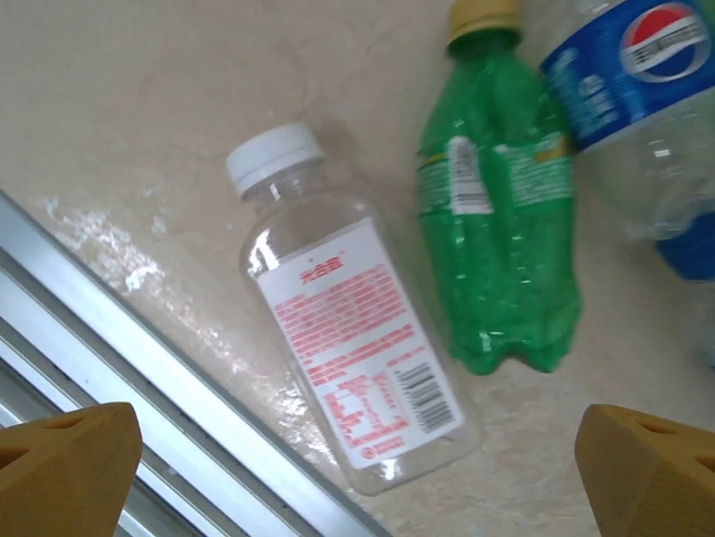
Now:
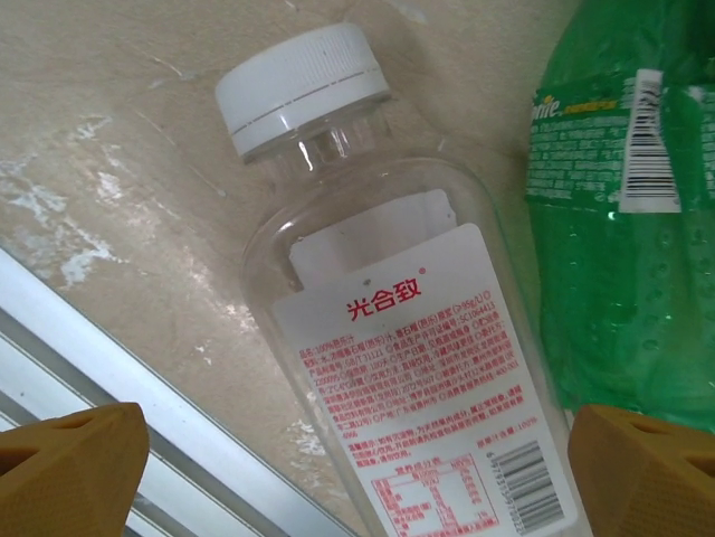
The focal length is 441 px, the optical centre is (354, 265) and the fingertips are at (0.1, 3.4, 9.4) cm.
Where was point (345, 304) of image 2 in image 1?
[298, 274]
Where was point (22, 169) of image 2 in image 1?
[107, 216]
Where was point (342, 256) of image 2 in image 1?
[295, 245]
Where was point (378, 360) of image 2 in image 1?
[320, 308]
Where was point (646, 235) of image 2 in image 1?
[472, 226]
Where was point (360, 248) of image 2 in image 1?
[305, 240]
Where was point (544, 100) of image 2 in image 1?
[419, 157]
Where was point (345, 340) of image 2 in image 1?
[301, 297]
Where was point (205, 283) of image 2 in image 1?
[218, 286]
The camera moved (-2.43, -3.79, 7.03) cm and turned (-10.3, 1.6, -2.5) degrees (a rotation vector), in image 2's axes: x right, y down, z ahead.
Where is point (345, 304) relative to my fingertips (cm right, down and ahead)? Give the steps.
Same point in image 1: (298, 274)
Lens distortion: small
Without the rotation = (298, 274) rotated by (10.3, -1.6, 2.5) degrees = (286, 191)
Shift in y = 191 - 304 = -113 px
Pixels from centre = 191 - 265 = -74 px
Depth = (focal length × move down - pixels from centre × move ahead) / shift = (441 × (-3.79) - (-74) × 7.03) / (-113) = (-1671.39 - (-520.22)) / (-113) = -1151.17 / (-113) = 10.2 cm
Right of the camera = (x - centre x) × depth / focal length = (345 - 354) × 10.2 / 441 = -0.2 cm
Down from the camera = (y - centre y) × depth / focal length = (304 - 265) × 10.2 / 441 = 0.9 cm
From the fingertips = (right, down, depth) - fingertips = (-0.2, 0.9, 10.2) - (0.1, 3.4, 9.4) = (-0.3, -2.5, 0.8) cm
Would closing now pinch that exact spot? no
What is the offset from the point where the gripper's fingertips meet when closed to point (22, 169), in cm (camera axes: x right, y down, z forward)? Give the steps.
Same point in image 1: (107, 216)
Lens distortion: small
Without the rotation = (107, 216) rotated by (10.3, -1.6, 2.5) degrees = (84, 120)
Shift in x = 84 - 22 = 62 px
Pixels from centre = 84 - 354 = -270 px
Depth = (focal length × move right - pixels from centre × move ahead) / shift = (441 × (-2.43) - (-270) × 7.03) / 62 = (-1071.63 - (-1898.1)) / 62 = 826.47 / 62 = 13.3 cm
Right of the camera = (x - centre x) × depth / focal length = (22 - 354) × 13.3 / 441 = -10.0 cm
Down from the camera = (y - centre y) × depth / focal length = (169 - 265) × 13.3 / 441 = -2.9 cm
From the fingertips = (right, down, depth) - fingertips = (-10.0, -2.9, 13.3) - (0.1, 3.4, 9.4) = (-10.1, -6.3, 3.9) cm
Would closing now pinch that exact spot? no
